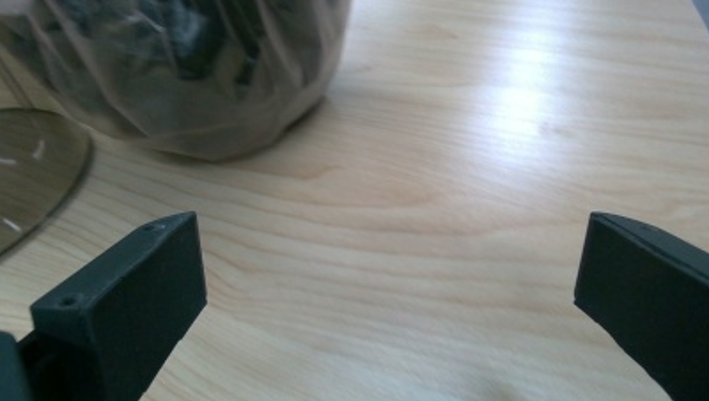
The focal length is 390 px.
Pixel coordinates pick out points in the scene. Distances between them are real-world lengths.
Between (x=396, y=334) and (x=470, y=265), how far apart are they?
0.136ft

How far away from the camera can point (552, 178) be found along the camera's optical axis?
181 millimetres

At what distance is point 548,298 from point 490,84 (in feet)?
0.479

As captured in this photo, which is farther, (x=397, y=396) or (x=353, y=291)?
(x=353, y=291)

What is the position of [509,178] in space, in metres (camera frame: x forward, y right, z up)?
(0.182, 0.074, 0.010)

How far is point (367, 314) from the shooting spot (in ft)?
0.454

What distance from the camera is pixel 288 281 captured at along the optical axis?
149mm

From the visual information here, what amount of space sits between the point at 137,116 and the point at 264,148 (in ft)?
0.203

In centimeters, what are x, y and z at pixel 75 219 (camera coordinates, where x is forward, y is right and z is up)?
(17.6, -12.8, -0.9)

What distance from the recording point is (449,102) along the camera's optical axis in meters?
0.226

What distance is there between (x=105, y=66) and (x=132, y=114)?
0.021 m

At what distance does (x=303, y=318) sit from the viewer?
138 mm

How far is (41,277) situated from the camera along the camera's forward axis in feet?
0.509

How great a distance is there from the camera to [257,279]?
5.90 inches

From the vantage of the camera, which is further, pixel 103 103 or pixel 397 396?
pixel 103 103

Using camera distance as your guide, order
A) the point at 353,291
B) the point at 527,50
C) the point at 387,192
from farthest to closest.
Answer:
the point at 527,50
the point at 387,192
the point at 353,291

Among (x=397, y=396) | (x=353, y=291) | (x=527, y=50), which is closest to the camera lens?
(x=397, y=396)

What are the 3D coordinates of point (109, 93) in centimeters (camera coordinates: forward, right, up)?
(15.4, -9.9, 4.3)

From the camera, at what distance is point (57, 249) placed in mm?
164

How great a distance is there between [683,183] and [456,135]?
105 mm

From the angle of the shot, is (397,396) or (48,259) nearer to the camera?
(397,396)

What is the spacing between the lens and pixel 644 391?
0.388 feet

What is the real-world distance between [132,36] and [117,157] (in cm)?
8.8
